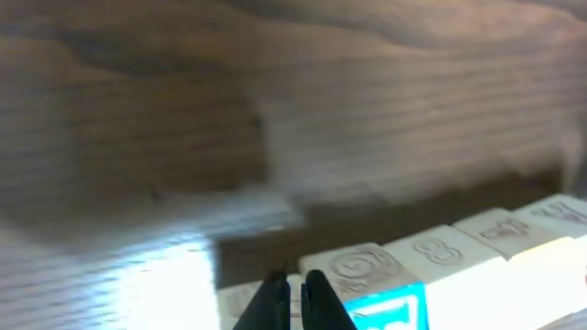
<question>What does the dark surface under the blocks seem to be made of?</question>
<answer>Wood, or something that looks like it</answer>
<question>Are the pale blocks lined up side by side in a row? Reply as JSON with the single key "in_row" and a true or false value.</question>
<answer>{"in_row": true}</answer>
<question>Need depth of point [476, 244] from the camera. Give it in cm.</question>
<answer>approx. 12.9 centimeters</answer>
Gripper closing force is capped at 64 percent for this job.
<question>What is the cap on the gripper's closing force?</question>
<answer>64 percent</answer>
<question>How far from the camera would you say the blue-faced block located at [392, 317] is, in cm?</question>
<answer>approx. 10.9 centimeters</answer>
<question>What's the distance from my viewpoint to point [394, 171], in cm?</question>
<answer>approx. 13.7 centimeters</answer>
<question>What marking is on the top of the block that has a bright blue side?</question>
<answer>It has a grey engraved design of curved, swirling lines on its pale top.</answer>
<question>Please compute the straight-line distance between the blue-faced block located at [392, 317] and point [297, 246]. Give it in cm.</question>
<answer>approx. 3.8 centimeters</answer>
